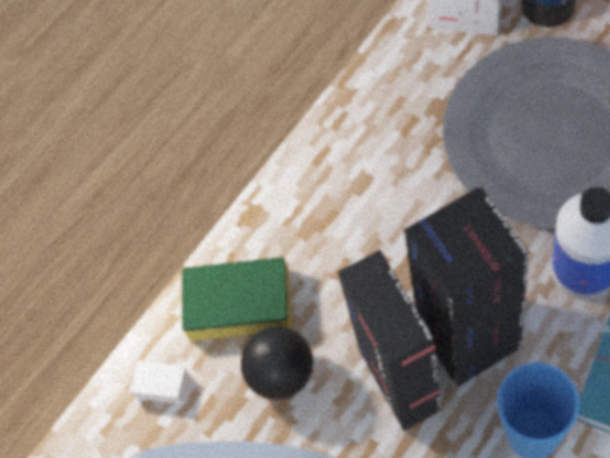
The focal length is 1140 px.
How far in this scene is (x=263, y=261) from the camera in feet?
3.622

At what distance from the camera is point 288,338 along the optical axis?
1034 millimetres

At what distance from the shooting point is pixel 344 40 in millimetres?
2145

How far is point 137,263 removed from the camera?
6.554 feet

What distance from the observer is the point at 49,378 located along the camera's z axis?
1928 mm

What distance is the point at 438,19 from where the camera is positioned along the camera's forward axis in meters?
1.216
